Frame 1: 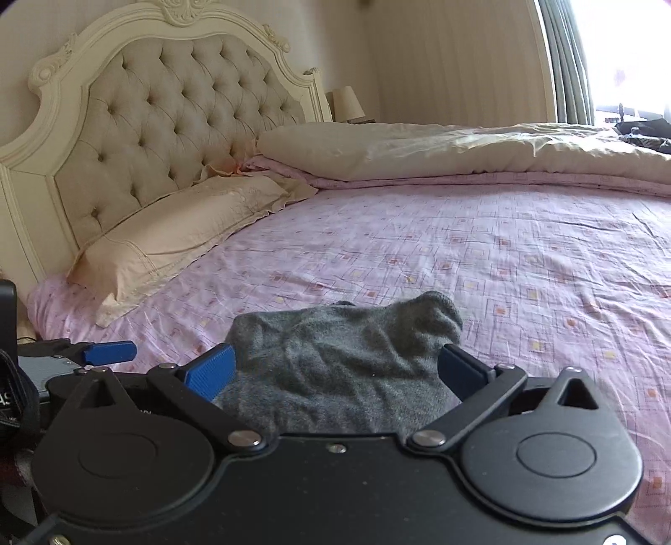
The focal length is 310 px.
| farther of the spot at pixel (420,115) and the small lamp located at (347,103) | The spot at pixel (420,115). |
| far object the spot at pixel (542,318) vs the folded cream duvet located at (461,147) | The folded cream duvet located at (461,147). |
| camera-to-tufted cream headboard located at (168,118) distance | 93 centimeters. |
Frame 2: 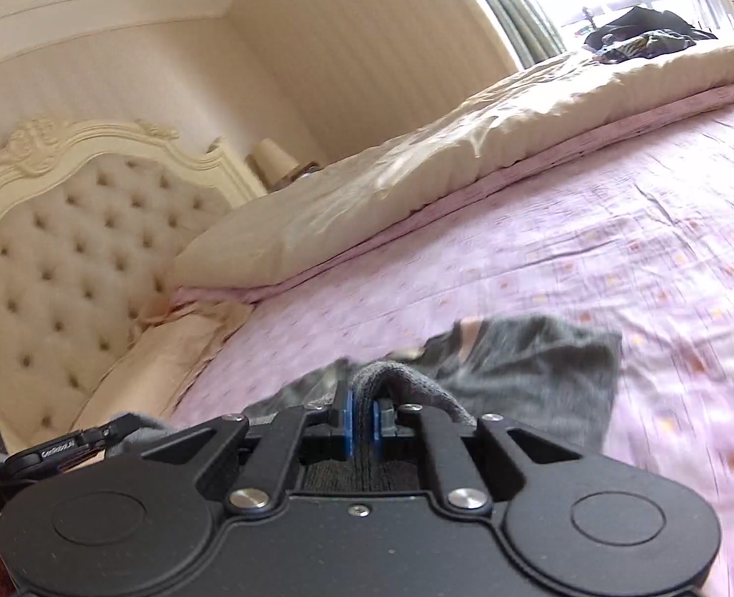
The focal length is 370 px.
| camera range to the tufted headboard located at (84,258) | 96 centimeters. |
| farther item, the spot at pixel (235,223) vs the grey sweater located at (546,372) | The spot at pixel (235,223). |
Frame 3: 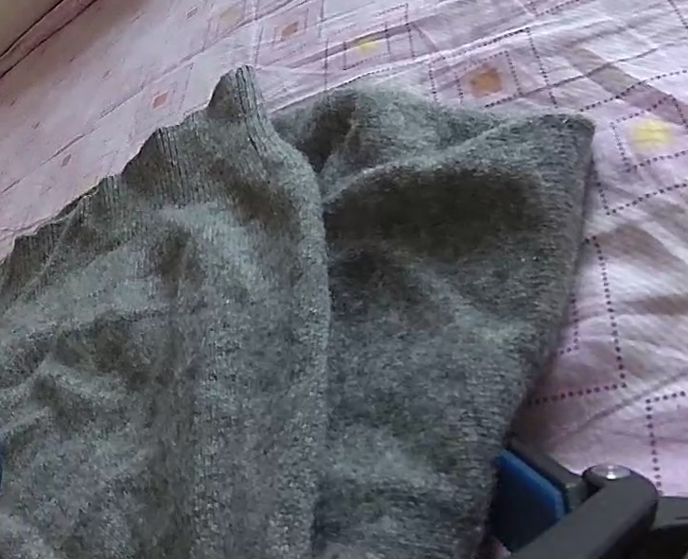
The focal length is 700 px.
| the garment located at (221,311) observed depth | 17 centimeters. |
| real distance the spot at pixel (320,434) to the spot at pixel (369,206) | 6 centimeters. |
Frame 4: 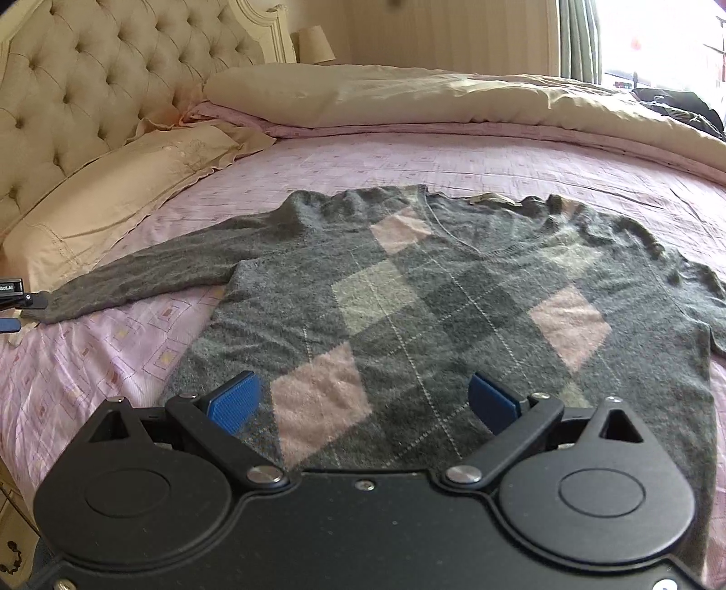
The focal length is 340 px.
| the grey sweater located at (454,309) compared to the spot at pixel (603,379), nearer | The spot at pixel (603,379). |
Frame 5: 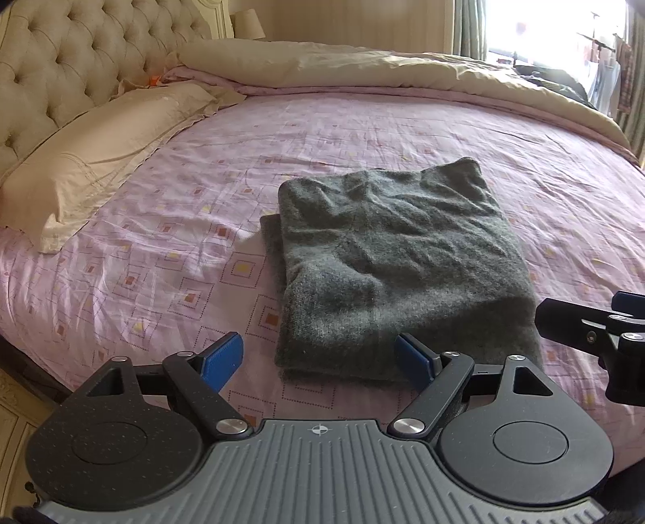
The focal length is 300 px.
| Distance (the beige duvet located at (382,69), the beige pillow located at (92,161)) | 79 centimeters. |
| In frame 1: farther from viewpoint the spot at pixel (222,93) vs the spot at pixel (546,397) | The spot at pixel (222,93). |
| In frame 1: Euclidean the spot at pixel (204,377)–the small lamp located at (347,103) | 214 centimeters. |
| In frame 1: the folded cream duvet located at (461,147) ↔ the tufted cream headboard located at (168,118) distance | 101 centimeters. |
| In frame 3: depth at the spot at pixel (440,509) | 12 centimeters. |
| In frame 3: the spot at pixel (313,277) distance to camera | 16 centimeters. |
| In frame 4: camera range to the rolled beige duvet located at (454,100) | 63 centimeters. |
